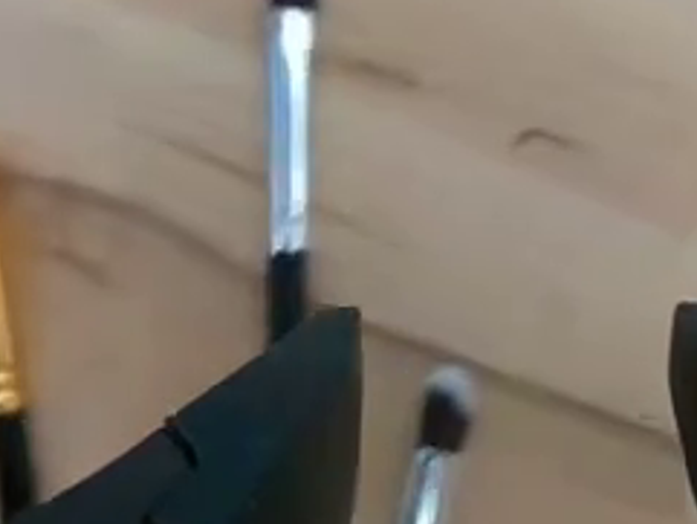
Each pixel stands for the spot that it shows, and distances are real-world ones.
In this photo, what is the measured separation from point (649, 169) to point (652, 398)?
38 mm

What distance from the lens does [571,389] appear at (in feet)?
0.498

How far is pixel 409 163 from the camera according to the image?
0.515 feet

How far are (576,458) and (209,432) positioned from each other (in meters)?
0.091

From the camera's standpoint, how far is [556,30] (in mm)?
156

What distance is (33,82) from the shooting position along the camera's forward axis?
16.5 cm

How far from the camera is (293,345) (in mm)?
94

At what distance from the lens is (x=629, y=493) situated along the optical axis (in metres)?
0.150

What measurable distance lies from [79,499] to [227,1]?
11.4 cm

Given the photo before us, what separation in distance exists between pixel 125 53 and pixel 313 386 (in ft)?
0.325

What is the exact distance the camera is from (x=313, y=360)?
90 mm

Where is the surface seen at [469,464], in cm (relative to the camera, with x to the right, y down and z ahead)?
(2.0, 3.2, 15.3)

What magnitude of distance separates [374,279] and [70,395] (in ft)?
0.173

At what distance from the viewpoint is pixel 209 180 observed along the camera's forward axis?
0.161m

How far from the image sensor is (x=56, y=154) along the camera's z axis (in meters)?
0.164

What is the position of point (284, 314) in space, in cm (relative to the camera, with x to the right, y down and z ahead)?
(-1.0, 0.8, 15.5)

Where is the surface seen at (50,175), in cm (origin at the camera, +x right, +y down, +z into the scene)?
(-5.0, -1.5, 16.4)

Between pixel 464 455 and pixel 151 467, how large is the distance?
0.090 meters
